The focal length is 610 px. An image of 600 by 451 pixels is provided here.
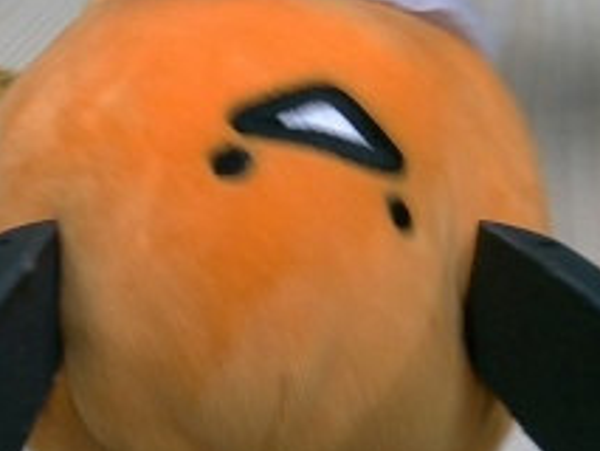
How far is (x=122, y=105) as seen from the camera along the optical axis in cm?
9.2

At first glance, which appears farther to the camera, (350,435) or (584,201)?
(584,201)

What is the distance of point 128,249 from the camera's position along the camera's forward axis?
80mm

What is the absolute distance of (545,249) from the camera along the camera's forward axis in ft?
0.291

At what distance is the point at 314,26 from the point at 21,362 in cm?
6.9

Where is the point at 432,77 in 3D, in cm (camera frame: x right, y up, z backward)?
(2.1, 2.4, -10.5)

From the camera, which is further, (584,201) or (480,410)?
(584,201)

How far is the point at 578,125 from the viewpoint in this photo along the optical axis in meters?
0.257

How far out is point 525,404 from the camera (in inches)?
3.44

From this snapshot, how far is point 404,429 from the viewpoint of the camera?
0.092 meters

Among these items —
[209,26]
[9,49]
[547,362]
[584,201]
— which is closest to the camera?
[547,362]

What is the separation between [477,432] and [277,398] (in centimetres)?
3.1

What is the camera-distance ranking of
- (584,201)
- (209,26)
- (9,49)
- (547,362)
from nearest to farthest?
(547,362) → (209,26) → (584,201) → (9,49)

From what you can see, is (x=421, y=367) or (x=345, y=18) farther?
(x=345, y=18)

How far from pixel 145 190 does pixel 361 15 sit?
2.13 inches

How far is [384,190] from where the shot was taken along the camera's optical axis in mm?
87

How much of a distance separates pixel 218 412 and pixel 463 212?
0.047 metres

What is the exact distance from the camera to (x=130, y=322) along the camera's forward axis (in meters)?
0.079

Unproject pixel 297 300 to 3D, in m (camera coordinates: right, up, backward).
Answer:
(-0.001, -0.011, -0.092)

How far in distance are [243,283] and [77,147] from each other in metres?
0.032

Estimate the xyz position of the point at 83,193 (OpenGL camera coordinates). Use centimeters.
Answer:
(-3.1, 0.5, -8.4)

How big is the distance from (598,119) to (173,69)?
0.212 metres

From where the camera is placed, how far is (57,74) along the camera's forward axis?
9.3 cm
